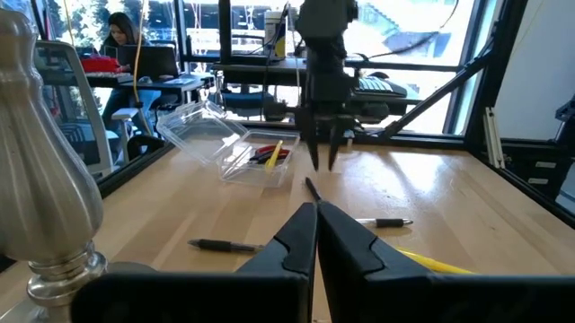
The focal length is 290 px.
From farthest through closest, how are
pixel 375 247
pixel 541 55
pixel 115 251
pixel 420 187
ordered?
1. pixel 541 55
2. pixel 420 187
3. pixel 115 251
4. pixel 375 247

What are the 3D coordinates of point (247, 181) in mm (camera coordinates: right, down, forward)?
(-80, 33, 550)

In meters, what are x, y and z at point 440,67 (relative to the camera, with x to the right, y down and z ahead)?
(1.788, -1.148, 3.427)

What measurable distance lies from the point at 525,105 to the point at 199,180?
9.983ft

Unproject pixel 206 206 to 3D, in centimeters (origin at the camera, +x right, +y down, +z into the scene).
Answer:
(-13.3, 6.7, 46.1)

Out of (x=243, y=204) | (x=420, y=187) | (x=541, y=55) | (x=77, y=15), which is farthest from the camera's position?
(x=77, y=15)

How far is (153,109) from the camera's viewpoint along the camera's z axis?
9.146ft

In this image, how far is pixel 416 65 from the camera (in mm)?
3461

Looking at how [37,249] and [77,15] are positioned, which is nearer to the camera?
[37,249]

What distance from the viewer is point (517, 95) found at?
8.400ft

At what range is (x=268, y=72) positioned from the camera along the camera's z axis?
1158mm

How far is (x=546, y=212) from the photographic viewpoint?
1.580 feet

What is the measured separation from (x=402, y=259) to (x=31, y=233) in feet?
0.72

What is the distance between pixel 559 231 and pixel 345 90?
38.8 cm

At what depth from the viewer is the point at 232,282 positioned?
0.116 feet

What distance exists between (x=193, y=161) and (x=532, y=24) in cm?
309.0

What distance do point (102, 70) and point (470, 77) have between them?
2698 mm

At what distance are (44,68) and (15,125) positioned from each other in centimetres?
175.5

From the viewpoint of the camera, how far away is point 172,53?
2.50 metres

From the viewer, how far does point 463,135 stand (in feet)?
2.52

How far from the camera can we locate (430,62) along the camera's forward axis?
3.44 m

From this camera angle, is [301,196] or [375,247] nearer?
[375,247]

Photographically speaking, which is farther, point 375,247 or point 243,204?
point 243,204
